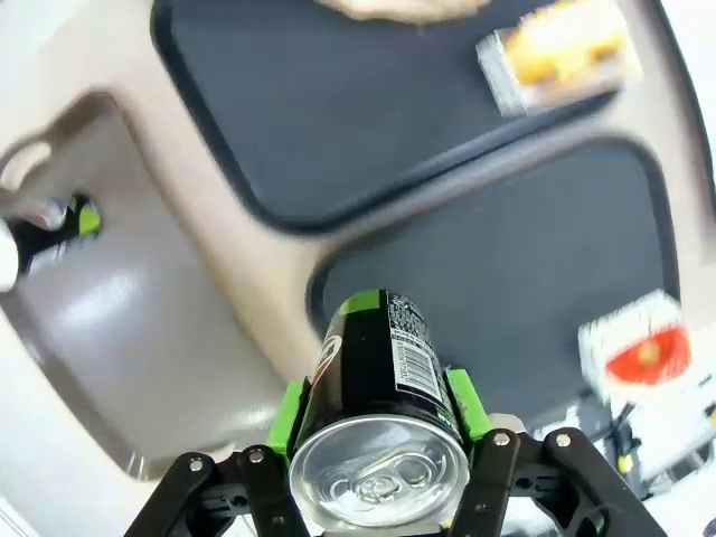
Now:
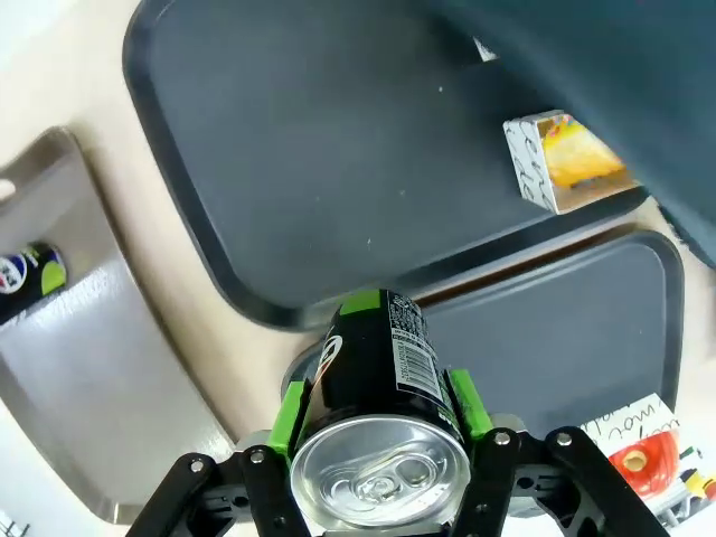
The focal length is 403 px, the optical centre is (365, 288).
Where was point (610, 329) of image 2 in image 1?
[602, 226]
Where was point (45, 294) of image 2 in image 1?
[82, 234]
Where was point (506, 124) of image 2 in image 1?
[477, 46]
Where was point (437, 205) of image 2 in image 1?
[430, 119]
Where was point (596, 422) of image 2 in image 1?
[606, 317]
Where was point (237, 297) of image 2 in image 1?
[263, 217]
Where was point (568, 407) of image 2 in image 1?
[576, 307]
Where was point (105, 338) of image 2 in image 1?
[141, 278]
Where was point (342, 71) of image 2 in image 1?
[339, 19]
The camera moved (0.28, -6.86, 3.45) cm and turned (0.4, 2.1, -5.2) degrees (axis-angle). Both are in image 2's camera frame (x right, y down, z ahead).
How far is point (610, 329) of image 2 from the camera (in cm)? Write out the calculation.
In image 1: (602, 226)
Lens distortion: too large to triangulate
Estimated depth: about 28.9 cm
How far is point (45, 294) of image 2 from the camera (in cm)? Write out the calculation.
In image 1: (82, 234)
Lens distortion: too large to triangulate
Estimated depth: about 24.2 cm
